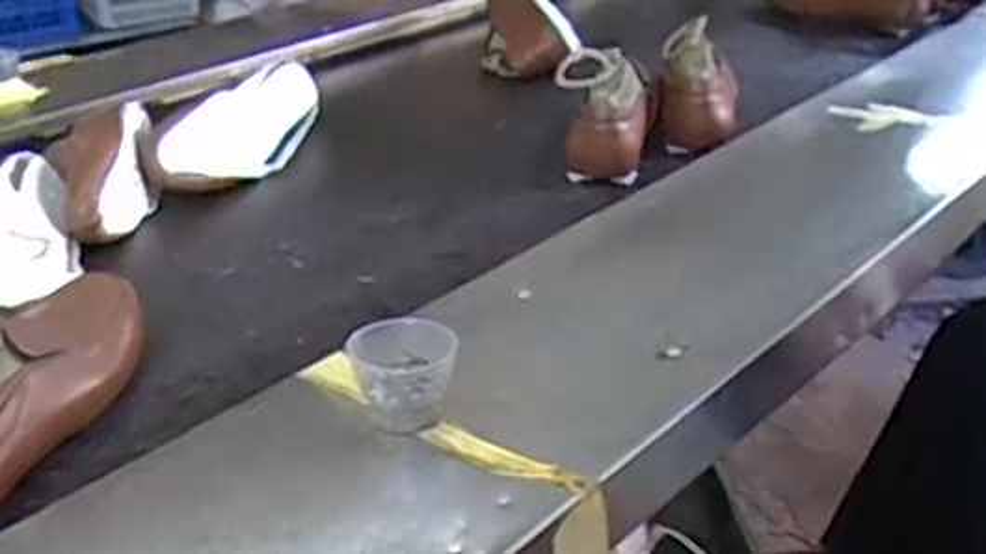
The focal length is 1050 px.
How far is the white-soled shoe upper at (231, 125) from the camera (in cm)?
116.8
